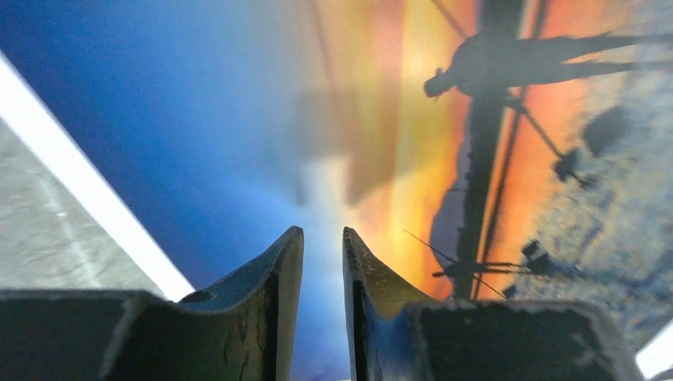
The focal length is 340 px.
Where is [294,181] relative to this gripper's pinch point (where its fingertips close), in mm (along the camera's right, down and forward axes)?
(-12, -23, 4)

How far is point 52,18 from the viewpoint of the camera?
103mm

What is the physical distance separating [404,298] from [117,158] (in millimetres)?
127

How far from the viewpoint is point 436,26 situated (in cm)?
11.1

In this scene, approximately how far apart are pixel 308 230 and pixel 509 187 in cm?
10.0

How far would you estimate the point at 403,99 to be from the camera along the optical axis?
128 millimetres

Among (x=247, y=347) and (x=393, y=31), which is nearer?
(x=247, y=347)

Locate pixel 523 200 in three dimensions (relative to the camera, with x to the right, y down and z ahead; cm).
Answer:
(9.3, 0.4, 16.9)

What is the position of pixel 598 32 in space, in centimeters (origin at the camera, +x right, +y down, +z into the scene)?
(9.0, -5.5, 11.6)

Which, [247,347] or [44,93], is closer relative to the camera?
[247,347]

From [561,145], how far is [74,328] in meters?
0.171

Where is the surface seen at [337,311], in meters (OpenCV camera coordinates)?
(0.001, 0.079, 0.226)

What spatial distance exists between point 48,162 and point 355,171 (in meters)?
0.126

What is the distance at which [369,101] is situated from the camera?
12.8 centimetres

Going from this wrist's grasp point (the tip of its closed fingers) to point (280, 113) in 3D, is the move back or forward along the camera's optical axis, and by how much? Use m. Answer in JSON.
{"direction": "back", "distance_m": 0.018}

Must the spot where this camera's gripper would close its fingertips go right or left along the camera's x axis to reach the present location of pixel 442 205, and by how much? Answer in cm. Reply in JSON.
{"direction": "right", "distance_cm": 5.8}

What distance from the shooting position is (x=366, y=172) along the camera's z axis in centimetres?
15.1

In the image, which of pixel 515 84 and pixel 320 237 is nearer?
pixel 515 84

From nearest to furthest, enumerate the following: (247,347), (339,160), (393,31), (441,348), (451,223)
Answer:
(441,348)
(247,347)
(393,31)
(339,160)
(451,223)

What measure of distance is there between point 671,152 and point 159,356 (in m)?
0.210

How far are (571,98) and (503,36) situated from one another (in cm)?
4.2

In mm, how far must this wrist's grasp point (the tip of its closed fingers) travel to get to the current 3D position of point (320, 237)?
29

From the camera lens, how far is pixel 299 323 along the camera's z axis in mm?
234

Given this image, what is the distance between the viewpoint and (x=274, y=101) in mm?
127

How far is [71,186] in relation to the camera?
0.145 m

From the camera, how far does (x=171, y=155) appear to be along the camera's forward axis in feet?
0.455

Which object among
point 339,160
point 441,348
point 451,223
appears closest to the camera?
point 441,348
